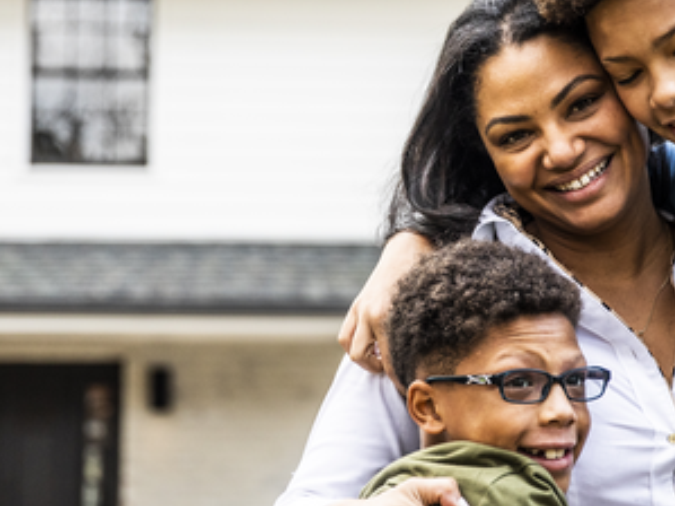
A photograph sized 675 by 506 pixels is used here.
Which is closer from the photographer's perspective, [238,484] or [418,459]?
[418,459]

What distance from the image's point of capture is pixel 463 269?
2.02m

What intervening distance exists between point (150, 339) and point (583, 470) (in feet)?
28.2

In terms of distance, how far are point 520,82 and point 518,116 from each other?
5 cm

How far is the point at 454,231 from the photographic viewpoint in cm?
224

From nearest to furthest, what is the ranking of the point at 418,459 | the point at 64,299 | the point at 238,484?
1. the point at 418,459
2. the point at 64,299
3. the point at 238,484

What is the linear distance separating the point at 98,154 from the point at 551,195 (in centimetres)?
830

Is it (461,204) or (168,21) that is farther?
(168,21)

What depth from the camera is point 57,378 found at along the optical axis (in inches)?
416

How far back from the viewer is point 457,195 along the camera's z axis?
2.31 meters

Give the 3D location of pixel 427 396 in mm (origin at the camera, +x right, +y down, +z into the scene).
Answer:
(141, 222, 2069)

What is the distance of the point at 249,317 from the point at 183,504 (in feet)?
7.26

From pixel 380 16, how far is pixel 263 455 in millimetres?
3526

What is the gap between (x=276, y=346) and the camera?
34.5 feet

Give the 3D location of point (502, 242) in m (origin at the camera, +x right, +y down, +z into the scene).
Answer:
(0.27, -0.02, 2.16)

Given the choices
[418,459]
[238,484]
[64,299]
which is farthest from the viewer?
[238,484]

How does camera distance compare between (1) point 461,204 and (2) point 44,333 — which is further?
(2) point 44,333

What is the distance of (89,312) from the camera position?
8.89m

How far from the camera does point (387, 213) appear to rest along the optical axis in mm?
2436

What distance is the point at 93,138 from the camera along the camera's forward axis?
1007 centimetres

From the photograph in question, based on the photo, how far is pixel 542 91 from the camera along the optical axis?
1.99m

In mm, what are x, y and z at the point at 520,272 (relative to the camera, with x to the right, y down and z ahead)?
(279, 29, 2020)

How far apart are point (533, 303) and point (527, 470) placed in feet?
0.82
